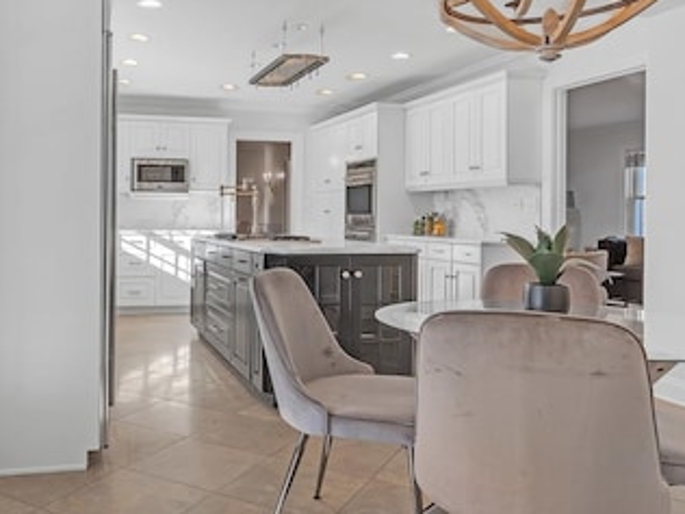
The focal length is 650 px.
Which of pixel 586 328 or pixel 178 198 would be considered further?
pixel 178 198

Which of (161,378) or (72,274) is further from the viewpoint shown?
(161,378)

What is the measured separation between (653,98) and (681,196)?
24.7 inches

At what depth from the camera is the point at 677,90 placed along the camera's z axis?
13.6 feet

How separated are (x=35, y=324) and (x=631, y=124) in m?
7.62

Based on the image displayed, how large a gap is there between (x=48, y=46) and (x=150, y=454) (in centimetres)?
184

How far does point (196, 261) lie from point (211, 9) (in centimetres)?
228

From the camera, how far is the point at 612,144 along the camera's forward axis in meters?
8.58

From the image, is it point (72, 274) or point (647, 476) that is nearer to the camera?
point (647, 476)

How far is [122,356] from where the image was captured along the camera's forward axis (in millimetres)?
4800

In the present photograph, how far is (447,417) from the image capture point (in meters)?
1.52

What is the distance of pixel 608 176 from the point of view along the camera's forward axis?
8.60 meters

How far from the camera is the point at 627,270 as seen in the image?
21.2 ft

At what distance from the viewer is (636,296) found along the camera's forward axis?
659cm

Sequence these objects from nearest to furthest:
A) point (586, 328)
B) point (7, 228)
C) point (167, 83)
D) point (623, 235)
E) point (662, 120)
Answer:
point (586, 328), point (7, 228), point (662, 120), point (167, 83), point (623, 235)

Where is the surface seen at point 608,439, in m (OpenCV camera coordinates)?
(0.50, 0.35, 1.41)

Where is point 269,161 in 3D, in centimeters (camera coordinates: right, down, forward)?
(-94, -121, 813)

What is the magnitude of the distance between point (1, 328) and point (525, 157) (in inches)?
167

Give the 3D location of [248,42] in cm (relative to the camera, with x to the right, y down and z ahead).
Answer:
(-74, -167, 493)

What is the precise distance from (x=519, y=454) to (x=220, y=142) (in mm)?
6378

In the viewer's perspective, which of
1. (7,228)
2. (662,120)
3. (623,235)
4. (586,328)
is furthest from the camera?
(623,235)

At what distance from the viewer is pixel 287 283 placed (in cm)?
247

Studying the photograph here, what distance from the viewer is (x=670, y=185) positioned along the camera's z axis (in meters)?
4.19
